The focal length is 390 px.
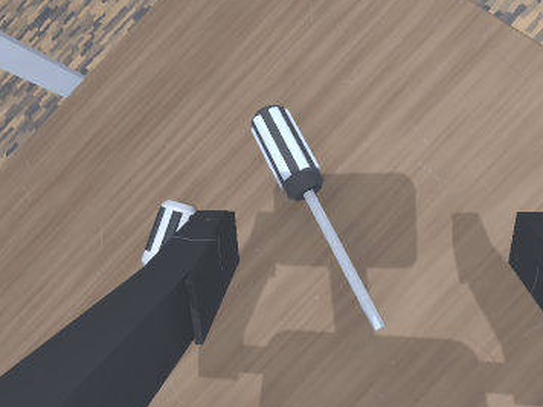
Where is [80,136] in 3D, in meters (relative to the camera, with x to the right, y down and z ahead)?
(-0.135, -0.052, 0.314)

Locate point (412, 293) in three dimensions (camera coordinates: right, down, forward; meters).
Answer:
(0.076, 0.047, 0.200)

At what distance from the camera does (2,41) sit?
1.297m

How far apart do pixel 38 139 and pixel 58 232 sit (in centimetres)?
7.8

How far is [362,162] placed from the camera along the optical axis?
0.222 meters

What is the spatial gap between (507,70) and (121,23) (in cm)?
173.1

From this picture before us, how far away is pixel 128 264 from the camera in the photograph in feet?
0.910

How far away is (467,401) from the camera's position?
18.3 centimetres

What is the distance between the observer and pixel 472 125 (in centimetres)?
19.8

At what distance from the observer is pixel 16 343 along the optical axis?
0.304 m

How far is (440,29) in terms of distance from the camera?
0.213 meters

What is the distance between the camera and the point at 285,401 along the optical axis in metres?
0.221
